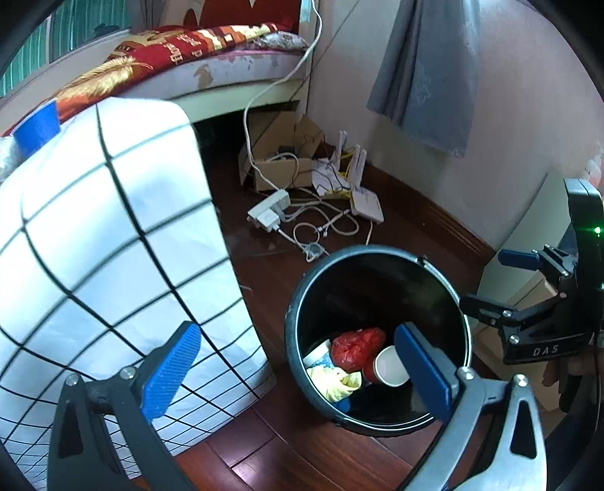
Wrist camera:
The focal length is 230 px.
**Please compute the straight-line distance between the point at 396,73 and the point at 421,172. Use mm.**
362

**Please compute the straight-line distance between the point at 159,125 and the point at 273,291. Use mm.**
478

**Please compute the straight-line distance between the point at 386,204 and the point at 292,253. Use mm.**
422

